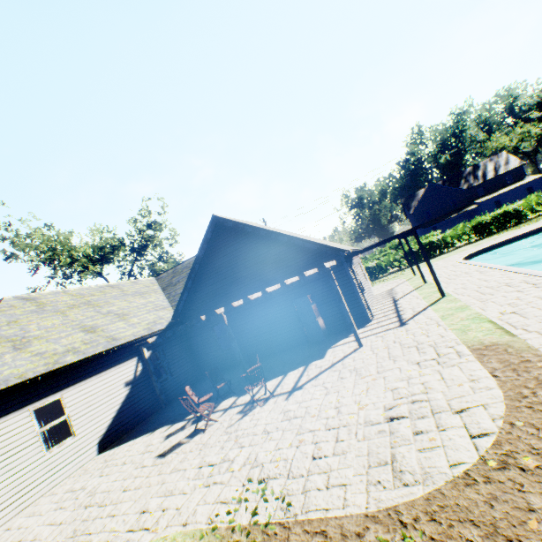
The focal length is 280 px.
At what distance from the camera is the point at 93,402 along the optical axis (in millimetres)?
10746

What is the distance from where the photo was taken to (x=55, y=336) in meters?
11.8

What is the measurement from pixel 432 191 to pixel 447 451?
2613 inches

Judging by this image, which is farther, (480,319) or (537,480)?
(480,319)

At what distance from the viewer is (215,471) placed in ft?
19.1

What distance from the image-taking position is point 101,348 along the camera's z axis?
1178 cm

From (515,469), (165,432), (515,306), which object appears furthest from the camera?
(165,432)

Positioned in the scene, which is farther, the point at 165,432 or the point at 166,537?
the point at 165,432

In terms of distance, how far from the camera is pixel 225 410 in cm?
927

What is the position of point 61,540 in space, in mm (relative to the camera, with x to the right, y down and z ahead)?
(-4252, 5479, 5678)

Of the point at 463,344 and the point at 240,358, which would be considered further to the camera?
the point at 240,358

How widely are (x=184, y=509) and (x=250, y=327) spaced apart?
393 inches

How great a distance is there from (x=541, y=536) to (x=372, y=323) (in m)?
10.0

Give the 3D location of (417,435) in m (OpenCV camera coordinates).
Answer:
(2.32, 2.61, 4.40)

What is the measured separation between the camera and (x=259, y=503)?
4.38 meters

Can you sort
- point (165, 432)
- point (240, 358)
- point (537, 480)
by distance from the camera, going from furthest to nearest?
point (240, 358) → point (165, 432) → point (537, 480)

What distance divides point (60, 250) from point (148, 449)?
34269 millimetres

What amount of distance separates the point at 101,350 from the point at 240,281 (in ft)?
22.4

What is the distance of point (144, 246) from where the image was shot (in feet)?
122

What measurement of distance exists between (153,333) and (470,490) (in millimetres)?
13824

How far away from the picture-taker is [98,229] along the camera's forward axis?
32997 mm

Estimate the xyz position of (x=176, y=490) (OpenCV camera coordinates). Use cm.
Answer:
(-193, 451, 574)

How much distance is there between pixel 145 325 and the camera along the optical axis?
579 inches
